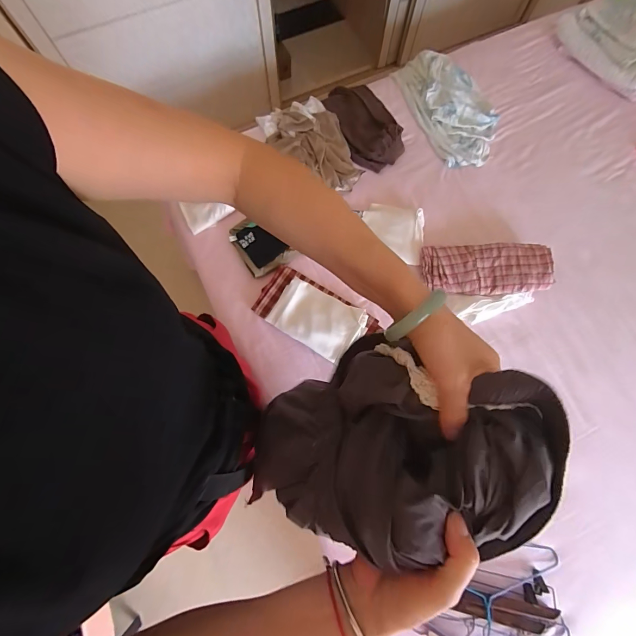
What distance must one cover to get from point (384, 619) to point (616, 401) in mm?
989

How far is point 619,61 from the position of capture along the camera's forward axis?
1.15m

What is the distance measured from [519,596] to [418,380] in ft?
2.74

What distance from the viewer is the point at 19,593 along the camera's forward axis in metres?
0.16

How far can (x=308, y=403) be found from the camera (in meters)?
0.41

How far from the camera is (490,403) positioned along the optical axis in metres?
0.26

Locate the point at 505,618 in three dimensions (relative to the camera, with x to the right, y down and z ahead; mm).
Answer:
(416, 669, 732)

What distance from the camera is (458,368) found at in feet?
0.84

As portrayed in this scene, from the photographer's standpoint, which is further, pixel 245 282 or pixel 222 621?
pixel 245 282

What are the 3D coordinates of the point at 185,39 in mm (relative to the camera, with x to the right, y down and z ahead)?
(-449, -945, 1118)

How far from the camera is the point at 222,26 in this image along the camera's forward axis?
45.19 inches

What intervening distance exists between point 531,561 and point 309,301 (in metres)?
0.83

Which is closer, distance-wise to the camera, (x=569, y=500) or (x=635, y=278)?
(x=569, y=500)

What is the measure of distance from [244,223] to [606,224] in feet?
3.77

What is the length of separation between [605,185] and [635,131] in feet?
0.85

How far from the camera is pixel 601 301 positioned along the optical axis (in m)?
0.97

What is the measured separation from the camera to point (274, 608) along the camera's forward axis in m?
0.28

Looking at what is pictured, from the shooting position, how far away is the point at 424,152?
112.1cm

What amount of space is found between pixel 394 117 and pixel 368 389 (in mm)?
1161

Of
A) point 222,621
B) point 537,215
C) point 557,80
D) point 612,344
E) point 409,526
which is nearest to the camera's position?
point 409,526

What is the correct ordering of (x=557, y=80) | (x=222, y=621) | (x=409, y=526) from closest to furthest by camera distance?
(x=409, y=526), (x=222, y=621), (x=557, y=80)

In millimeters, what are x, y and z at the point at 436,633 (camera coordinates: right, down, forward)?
(264, 702, 734)

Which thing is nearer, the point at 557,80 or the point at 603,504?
the point at 603,504
